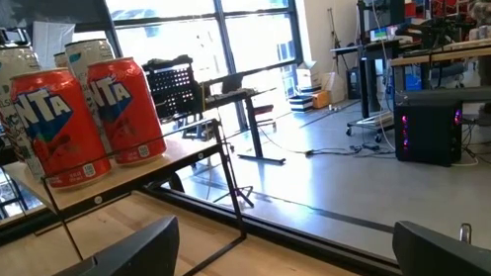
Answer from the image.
The TCP reaches the red can at 47,98 after a tool-frame translation of 22.2 cm to the left, 2.0 cm up and 22.2 cm forward.
